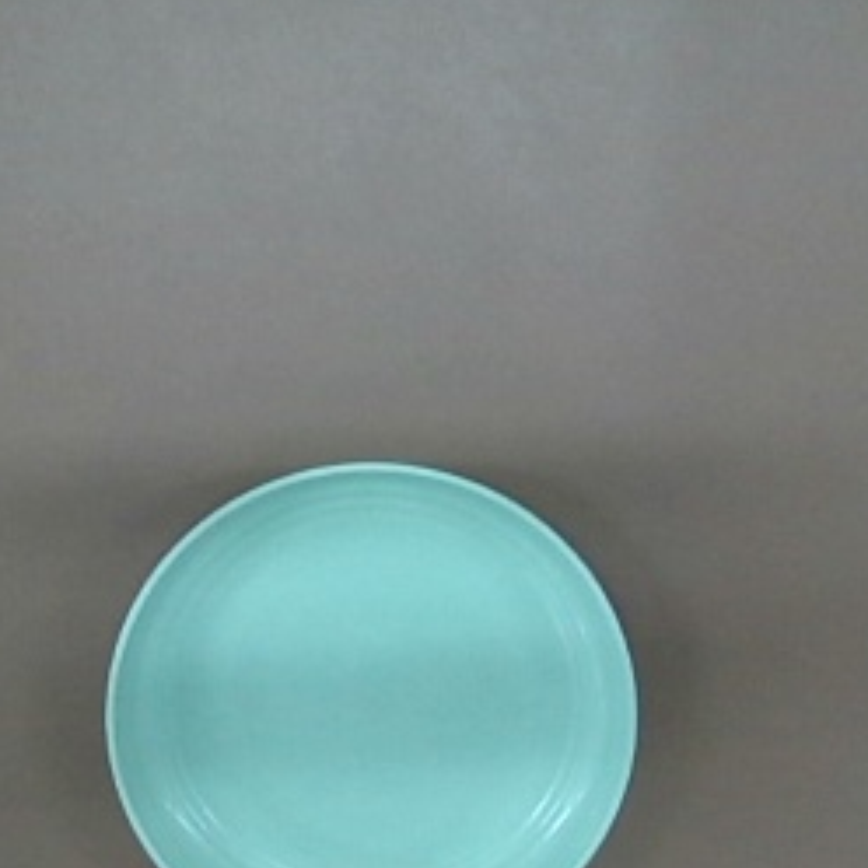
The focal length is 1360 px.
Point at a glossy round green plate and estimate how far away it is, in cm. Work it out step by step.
Location: (369, 680)
Edges: (110, 717), (635, 717)
Size in pixels = 635 - 110 = 525 px
Actual size ~ 19.5 cm
Depth = focal length * actual size / size in pixels = 1360 * 19.5 / 525 = 50.5 cm
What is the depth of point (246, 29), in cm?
48.8
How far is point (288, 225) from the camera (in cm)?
49.9
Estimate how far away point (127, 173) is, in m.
0.495
